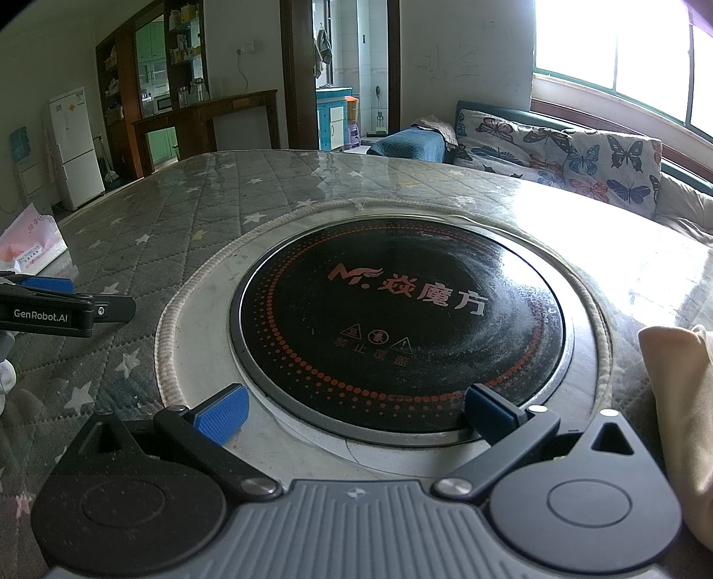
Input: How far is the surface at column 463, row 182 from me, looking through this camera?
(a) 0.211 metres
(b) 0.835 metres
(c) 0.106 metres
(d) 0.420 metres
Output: d
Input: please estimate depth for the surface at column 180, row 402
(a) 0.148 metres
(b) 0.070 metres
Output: a
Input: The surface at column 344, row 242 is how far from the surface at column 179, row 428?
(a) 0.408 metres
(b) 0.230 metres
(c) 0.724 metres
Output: b
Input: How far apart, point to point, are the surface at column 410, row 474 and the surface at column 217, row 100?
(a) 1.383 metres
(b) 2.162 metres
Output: b
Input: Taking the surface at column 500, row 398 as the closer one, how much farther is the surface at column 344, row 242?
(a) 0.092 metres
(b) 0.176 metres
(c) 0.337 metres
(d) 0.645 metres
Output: b
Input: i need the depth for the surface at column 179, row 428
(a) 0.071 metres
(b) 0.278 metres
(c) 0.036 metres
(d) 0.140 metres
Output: a
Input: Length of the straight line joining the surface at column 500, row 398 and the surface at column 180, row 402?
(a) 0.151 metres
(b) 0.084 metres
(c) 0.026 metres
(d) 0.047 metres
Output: a
